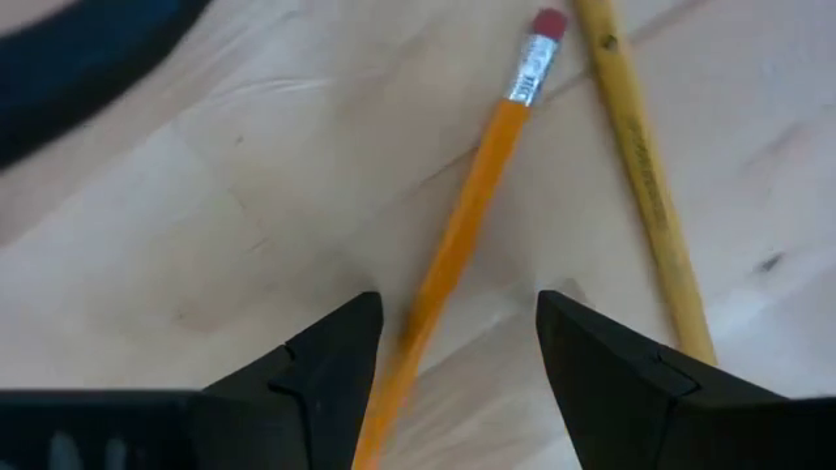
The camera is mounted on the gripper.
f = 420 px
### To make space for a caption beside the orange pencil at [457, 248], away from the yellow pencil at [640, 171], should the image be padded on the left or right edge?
left

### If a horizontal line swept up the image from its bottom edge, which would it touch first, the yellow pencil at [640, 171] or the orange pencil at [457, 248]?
the orange pencil

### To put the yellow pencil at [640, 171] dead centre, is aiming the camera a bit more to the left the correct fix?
no

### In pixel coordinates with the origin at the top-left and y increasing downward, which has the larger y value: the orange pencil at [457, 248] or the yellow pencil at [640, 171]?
the orange pencil

